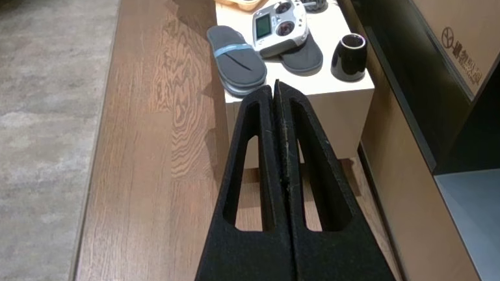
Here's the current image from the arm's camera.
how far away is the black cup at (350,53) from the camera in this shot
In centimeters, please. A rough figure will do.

Approximately 105 cm

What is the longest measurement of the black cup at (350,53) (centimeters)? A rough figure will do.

Approximately 12 cm

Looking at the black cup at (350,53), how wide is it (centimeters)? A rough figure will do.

Approximately 8 cm

